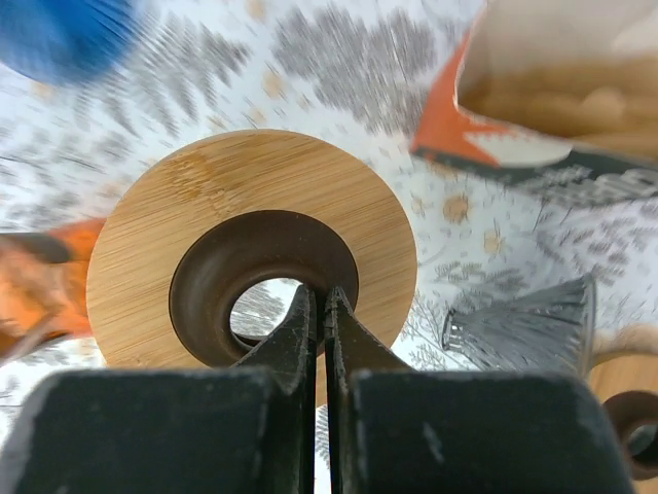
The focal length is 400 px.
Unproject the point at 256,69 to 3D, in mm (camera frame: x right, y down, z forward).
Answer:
(-54, -136, 305)

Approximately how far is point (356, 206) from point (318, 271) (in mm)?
26

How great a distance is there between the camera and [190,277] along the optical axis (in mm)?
131

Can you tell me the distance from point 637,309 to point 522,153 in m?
0.180

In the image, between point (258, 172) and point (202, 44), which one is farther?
point (202, 44)

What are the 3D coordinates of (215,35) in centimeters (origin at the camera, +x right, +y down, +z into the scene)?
(-8.5, -16.2, 30.5)

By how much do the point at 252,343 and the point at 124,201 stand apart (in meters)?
0.065

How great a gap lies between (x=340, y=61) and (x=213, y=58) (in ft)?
0.320

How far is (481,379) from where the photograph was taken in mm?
34

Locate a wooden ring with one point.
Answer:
[257,196]

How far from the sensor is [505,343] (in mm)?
288

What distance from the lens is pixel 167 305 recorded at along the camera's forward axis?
135 millimetres

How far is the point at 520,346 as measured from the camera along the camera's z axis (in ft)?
0.956

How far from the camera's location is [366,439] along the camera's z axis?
0.105ft

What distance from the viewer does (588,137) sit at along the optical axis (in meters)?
0.199

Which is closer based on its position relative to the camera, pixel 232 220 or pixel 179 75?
pixel 232 220

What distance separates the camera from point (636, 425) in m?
0.286

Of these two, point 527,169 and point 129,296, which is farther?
point 527,169
